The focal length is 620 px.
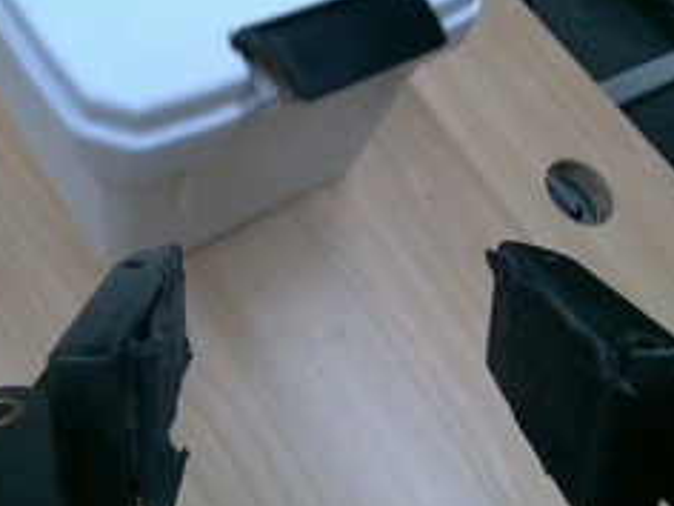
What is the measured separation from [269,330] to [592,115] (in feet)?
0.95

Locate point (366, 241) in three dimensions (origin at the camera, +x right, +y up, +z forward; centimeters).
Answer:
(1.6, 0.6, 35.2)

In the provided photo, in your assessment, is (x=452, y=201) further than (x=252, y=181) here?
Yes

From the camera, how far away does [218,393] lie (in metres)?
0.29

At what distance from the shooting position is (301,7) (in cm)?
20.6

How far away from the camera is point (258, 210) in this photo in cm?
31.9

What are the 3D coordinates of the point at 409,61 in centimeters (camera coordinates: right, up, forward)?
(2.4, 6.3, 20.7)

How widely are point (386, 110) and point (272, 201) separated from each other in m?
0.07

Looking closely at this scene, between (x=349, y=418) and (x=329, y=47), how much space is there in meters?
0.18

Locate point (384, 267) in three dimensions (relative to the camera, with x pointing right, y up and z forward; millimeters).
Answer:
(25, -8, 348)

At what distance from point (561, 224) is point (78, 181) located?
290 millimetres

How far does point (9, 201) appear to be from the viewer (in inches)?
11.67

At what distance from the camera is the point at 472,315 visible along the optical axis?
35.3 centimetres

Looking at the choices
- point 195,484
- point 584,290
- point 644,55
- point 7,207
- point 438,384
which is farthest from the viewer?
point 644,55

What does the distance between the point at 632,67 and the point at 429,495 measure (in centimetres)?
148.4

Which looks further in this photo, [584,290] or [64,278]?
[64,278]

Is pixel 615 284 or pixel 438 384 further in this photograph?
pixel 615 284

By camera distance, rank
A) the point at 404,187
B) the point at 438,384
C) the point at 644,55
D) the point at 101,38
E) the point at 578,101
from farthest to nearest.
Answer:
the point at 644,55 > the point at 578,101 > the point at 404,187 > the point at 438,384 > the point at 101,38

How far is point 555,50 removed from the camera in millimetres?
473

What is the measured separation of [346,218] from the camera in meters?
0.35

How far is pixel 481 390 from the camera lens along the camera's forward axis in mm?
335

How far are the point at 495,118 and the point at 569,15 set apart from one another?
1.29 metres

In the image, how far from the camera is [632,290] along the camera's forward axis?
0.39 metres
